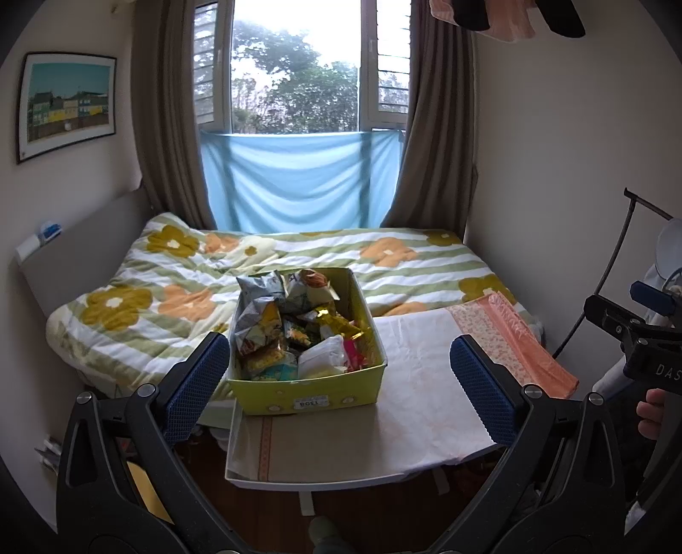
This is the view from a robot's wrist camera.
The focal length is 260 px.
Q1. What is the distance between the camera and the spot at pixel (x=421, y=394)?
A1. 43.2 cm

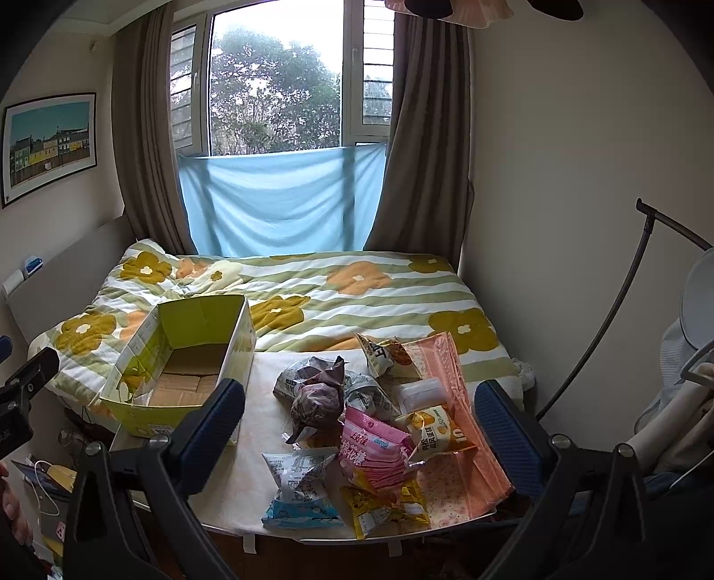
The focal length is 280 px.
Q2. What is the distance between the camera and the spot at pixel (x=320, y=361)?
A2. 47.6 cm

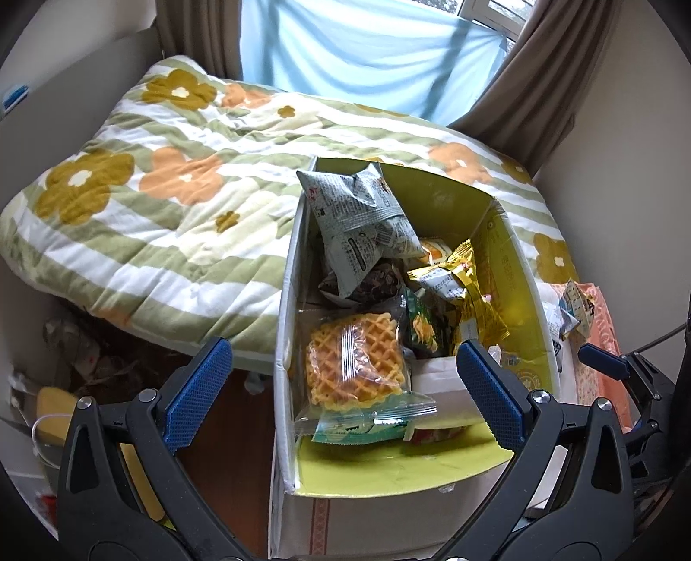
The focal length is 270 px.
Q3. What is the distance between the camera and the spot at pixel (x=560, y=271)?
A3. 72.6 cm

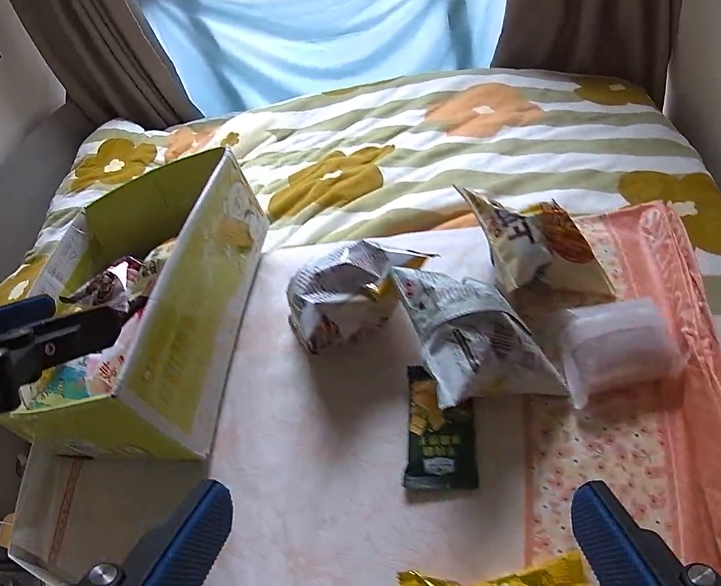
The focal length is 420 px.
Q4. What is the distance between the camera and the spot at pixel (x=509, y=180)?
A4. 72.5 cm

